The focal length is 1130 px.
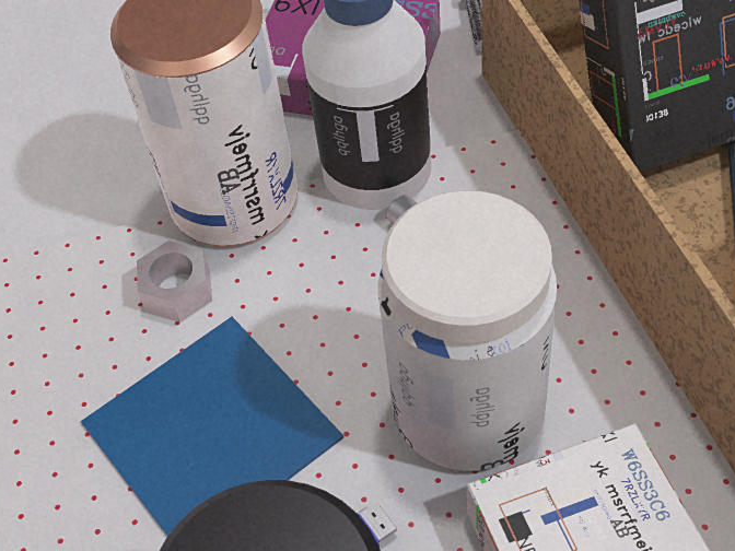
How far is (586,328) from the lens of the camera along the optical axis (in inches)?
20.10

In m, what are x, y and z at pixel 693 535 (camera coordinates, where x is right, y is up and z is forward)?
(0.120, -0.096, 0.420)

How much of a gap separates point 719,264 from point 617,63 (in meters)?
0.10

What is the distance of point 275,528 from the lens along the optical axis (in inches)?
13.63

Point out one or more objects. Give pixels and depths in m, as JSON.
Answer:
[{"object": "can", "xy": [209, 114], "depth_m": 0.478}, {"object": "nut", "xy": [166, 267], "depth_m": 0.541}, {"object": "tile", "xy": [209, 425], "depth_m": 0.493}, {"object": "bolt", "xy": [474, 20], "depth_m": 0.627}]

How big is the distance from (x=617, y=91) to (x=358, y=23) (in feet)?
0.42

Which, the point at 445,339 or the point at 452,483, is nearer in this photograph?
the point at 445,339

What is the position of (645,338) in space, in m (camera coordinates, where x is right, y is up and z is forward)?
(0.123, -0.028, 0.505)

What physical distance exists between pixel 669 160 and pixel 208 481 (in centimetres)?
26.2

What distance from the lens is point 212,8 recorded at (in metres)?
0.48

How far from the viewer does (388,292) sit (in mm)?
402

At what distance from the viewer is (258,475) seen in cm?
47.7

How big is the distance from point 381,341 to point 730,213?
0.584 ft

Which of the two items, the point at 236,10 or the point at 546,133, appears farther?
the point at 546,133

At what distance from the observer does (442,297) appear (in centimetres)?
39.0

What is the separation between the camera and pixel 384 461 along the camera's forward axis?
0.48 metres

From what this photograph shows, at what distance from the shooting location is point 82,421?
1.639ft

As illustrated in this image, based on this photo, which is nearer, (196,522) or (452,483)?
(196,522)
